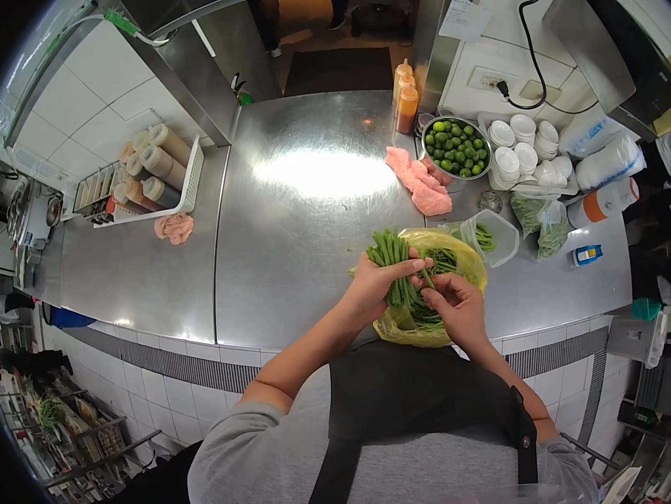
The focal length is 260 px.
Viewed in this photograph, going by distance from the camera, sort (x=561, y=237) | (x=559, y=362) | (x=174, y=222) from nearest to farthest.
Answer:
(x=561, y=237)
(x=174, y=222)
(x=559, y=362)

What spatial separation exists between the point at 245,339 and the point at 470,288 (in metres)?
0.542

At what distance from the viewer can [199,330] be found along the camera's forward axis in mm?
625

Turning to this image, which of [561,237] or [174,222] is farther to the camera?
[174,222]

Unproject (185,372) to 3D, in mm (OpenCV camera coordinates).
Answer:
(-1179, 913, 1586)

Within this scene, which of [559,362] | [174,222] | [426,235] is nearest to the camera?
[426,235]

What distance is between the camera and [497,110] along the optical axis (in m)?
0.536

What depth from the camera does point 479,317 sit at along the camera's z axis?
319 millimetres

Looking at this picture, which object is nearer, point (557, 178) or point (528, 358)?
point (557, 178)

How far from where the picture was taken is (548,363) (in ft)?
4.433

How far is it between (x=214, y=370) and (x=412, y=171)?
177.1 cm

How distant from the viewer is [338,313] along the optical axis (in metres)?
0.362

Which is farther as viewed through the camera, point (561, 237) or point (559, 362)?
point (559, 362)

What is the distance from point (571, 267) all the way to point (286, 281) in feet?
2.696

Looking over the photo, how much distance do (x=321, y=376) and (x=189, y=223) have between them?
607mm

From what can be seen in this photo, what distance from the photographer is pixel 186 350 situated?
1548 millimetres

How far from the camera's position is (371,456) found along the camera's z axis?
17.2 centimetres

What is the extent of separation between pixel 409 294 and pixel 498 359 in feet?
0.582

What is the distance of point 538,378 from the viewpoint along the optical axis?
125.6 cm

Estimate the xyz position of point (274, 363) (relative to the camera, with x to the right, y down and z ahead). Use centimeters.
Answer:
(-10.2, 17.9, 38.7)

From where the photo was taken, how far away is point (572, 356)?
1.265m

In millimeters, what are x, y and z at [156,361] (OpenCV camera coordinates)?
(-1510, 886, 1610)

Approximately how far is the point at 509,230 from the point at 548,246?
0.772 ft
